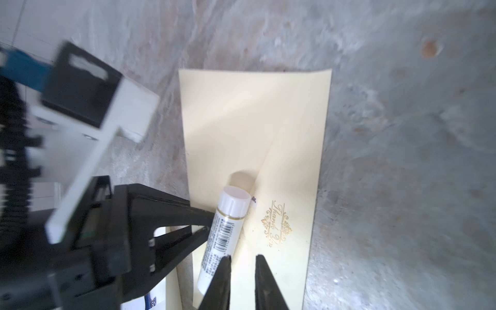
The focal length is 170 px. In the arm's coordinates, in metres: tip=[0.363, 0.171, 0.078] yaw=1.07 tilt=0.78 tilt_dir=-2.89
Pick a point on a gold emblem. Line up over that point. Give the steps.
Gold emblem: at (274, 222)
Going straight down, the gripper lands at: (274, 238)
Offset right in the picture ≈ 0.001 m
Offset up in the picture ≈ 0.013 m
Picture right, in the arm's axes = (cos(yaw), sin(yaw)) = (cos(1.07), sin(1.07)) = (0.480, 0.877)
Picture up, in the arm's axes = (-sin(yaw), cos(yaw)) = (-0.877, 0.480)
Move = offset right × picture right + offset up × picture up = 0.001 × (0.480, 0.877) + 0.013 × (-0.877, 0.480) = (-0.011, 0.007) m
Target = tip + move = (0.363, 0.171) + (-0.011, 0.007) = (0.352, 0.178) m
Distance to move = √((-0.011)² + 0.007²) = 0.013 m
Lined up to begin with (within 0.02 m)? 0.013 < 0.02, so yes
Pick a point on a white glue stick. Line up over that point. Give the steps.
White glue stick: at (231, 210)
Going straight down, the gripper lands at: (274, 238)
Offset right in the picture ≈ -0.025 m
Offset up in the picture ≈ 0.023 m
Picture right, in the arm's axes = (cos(yaw), sin(yaw)) = (cos(1.07), sin(1.07)) = (0.480, 0.877)
Picture up, in the arm's axes = (-sin(yaw), cos(yaw)) = (-0.877, 0.480)
Move = offset right × picture right + offset up × picture up = -0.025 × (0.480, 0.877) + 0.023 × (-0.877, 0.480) = (-0.032, -0.011) m
Target = tip + move = (0.363, 0.171) + (-0.032, -0.011) = (0.331, 0.160) m
Distance to move = √((-0.032)² + (-0.011)²) = 0.034 m
Lined up to begin with (within 0.02 m)? 0.034 ≥ 0.02, so no
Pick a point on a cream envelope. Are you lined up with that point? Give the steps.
Cream envelope: at (254, 117)
Going straight down, the gripper lands at: (274, 238)
Offset right in the picture ≈ -0.015 m
Offset up in the picture ≈ 0.094 m
Picture right, in the arm's axes = (cos(yaw), sin(yaw)) = (cos(1.07), sin(1.07)) = (0.480, 0.877)
Picture up, in the arm's axes = (-sin(yaw), cos(yaw)) = (-0.877, 0.480)
Move = offset right × picture right + offset up × picture up = -0.015 × (0.480, 0.877) + 0.094 × (-0.877, 0.480) = (-0.090, 0.032) m
Target = tip + move = (0.363, 0.171) + (-0.090, 0.032) = (0.273, 0.203) m
Distance to move = √((-0.090)² + 0.032²) = 0.096 m
Lined up (within 0.02 m)? 0.096 ≥ 0.02, so no
